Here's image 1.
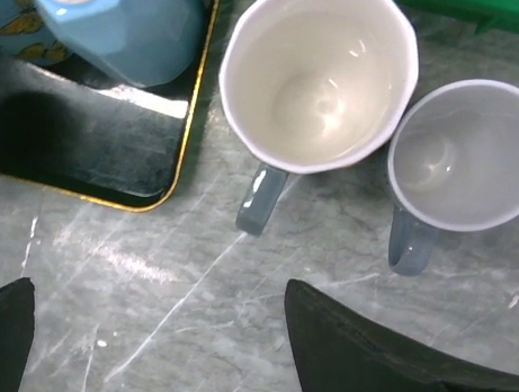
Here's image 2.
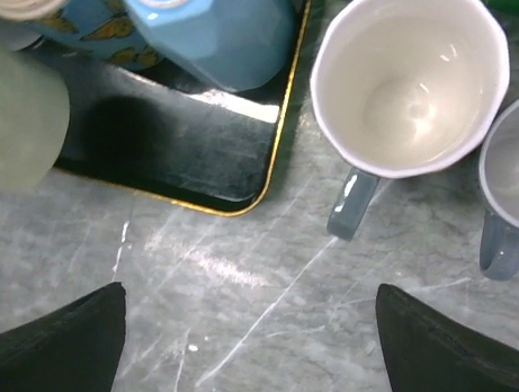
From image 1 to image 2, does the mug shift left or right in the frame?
Right
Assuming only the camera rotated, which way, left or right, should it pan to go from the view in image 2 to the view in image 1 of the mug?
Right
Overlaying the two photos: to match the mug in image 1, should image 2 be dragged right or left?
Left
